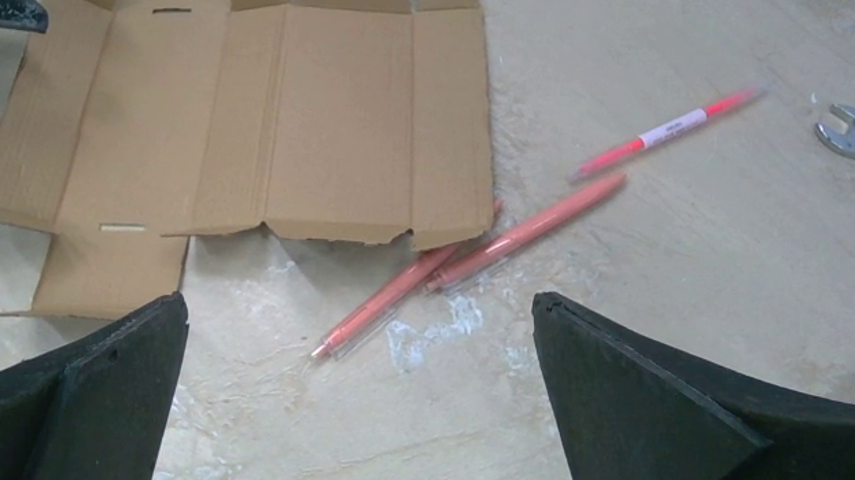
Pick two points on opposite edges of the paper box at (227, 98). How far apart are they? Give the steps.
True span: about 31.8 cm
Opposite edges: (5, 109), (486, 86)
Span in pixels = sqrt((486 - 5)^2 + (109 - 86)^2) = 482 px
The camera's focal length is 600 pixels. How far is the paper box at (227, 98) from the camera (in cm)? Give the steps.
Distance = focal length * true span / span in pixels = 600 * 31.8 / 482 = 39.6 cm
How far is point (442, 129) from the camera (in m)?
0.40
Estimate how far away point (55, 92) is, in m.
0.41
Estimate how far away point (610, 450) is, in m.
0.10
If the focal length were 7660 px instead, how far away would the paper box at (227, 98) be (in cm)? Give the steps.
Distance = focal length * true span / span in pixels = 7660 * 31.8 / 482 = 505.4 cm
